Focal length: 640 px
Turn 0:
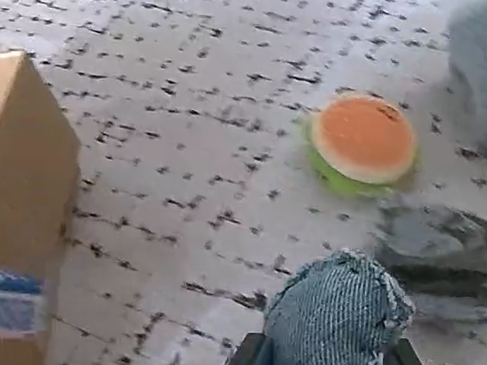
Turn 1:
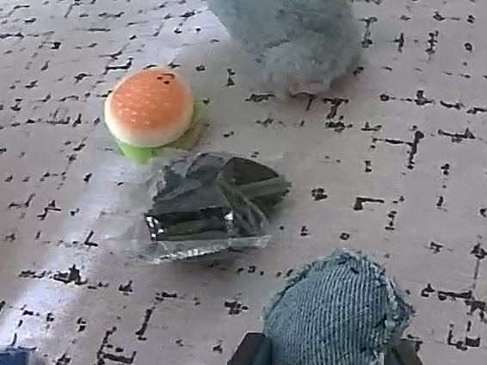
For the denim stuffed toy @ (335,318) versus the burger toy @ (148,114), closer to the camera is the denim stuffed toy.
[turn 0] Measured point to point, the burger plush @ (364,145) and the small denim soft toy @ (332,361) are 20.4cm apart.
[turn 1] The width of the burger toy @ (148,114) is 4.9cm.
